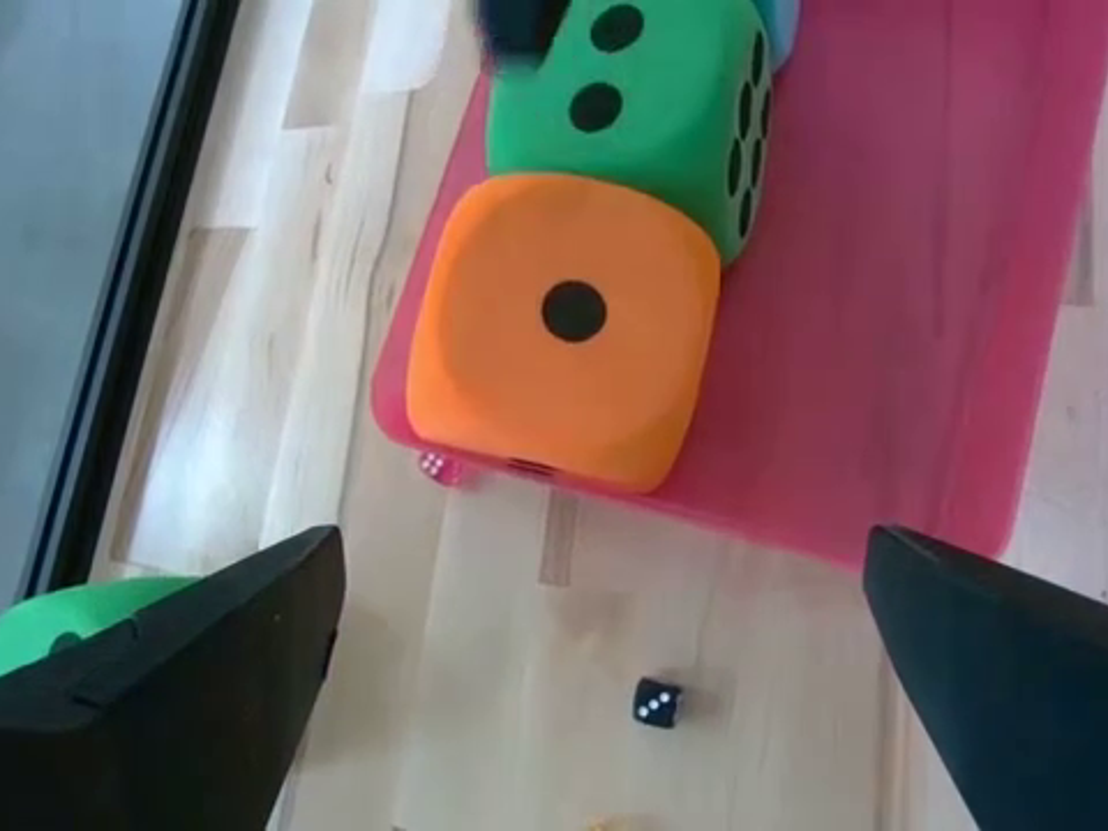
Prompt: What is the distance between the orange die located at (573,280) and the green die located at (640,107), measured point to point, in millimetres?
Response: Straight line: 58 millimetres.

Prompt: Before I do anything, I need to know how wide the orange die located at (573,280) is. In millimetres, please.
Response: 80 millimetres

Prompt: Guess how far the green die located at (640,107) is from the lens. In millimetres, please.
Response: Roughly 218 millimetres.

